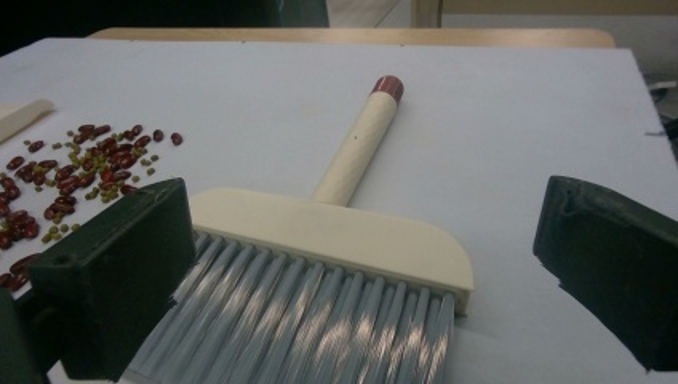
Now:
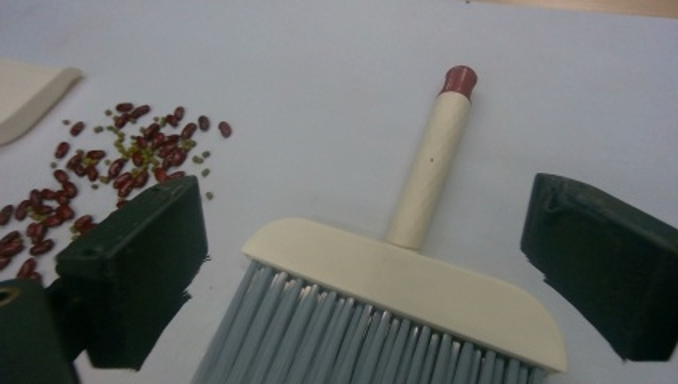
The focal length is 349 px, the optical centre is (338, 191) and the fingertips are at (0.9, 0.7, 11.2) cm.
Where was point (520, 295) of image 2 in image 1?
[431, 229]
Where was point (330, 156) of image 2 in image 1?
[270, 152]
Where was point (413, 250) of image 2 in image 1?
[335, 207]
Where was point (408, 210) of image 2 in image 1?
[332, 175]
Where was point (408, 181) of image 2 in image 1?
[335, 156]
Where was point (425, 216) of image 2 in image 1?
[348, 180]
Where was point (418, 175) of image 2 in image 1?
[343, 149]
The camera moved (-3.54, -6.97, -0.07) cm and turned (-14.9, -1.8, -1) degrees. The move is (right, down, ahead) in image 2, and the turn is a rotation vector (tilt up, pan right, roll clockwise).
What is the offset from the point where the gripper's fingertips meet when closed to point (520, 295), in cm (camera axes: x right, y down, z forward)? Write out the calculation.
Match in image 1: (431, 229)
Lens distortion: small
Without the rotation = (431, 229) rotated by (14.9, 1.8, 1) degrees = (444, 139)
Parallax in y = 139 - 295 = -156 px
Pixels from centre = 139 - 191 = -52 px
Depth = (focal length * move down - pixels from centre * move ahead) / parallax = (349 * (-6.97) - (-52) * (-0.07)) / (-156) = (-2432.53 - 3.64) / (-156) = -2436.17 / (-156) = 15.6 cm
Right of the camera = (x - centre x) * depth / focal length = (520 - 338) * 15.6 / 349 = 8.1 cm
Down from the camera = (y - centre y) * depth / focal length = (295 - 191) * 15.6 / 349 = 4.6 cm
From the fingertips = (right, down, depth) - fingertips = (8.1, 4.6, 15.6) - (0.9, 0.7, 11.2) = (7.2, 3.9, 4.4) cm
Between the fingers? no
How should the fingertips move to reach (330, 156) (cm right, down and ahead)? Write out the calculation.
Match in image 1: (270, 152)
Lens distortion: small
Without the rotation = (270, 152) rotated by (14.9, 1.8, 1) degrees = (279, 54)
Parallax in y = 54 - 156 = -102 px
Pixels from centre = 54 - 191 = -137 px
Depth = (focal length * move down - pixels from centre * move ahead) / parallax = (349 * (-6.97) - (-137) * (-0.07)) / (-102) = (-2432.53 - 9.59) / (-102) = -2442.12 / (-102) = 23.9 cm
Right of the camera = (x - centre x) * depth / focal length = (330 - 338) * 23.9 / 349 = -0.5 cm
Down from the camera = (y - centre y) * depth / focal length = (156 - 191) * 23.9 / 349 = -2.4 cm
From the fingertips = (right, down, depth) - fingertips = (-0.5, -2.4, 23.9) - (0.9, 0.7, 11.2) = (-1.4, -3.1, 12.7) cm
Between the fingers? no
